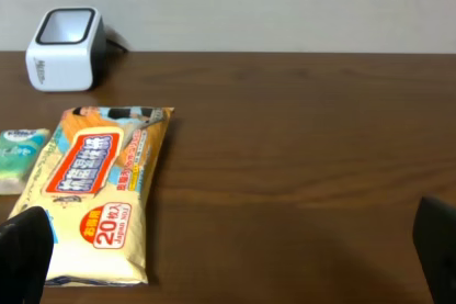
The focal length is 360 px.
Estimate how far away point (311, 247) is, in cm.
27.9
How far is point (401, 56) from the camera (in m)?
0.592
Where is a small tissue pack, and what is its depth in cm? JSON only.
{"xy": [8, 161], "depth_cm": 32.6}
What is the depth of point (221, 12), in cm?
58.0
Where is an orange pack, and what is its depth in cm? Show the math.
Location: (102, 189)
Edges: (26, 184), (145, 202)
Size in the image = √((145 - 26)² + (202 - 184)²) = 120 px
True size ≈ 10.1 cm
Distance = focal length × true size / size in the image = 360 × 10.1 / 120 = 30.3 cm
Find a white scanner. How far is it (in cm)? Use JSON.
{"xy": [66, 48], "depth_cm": 47.4}
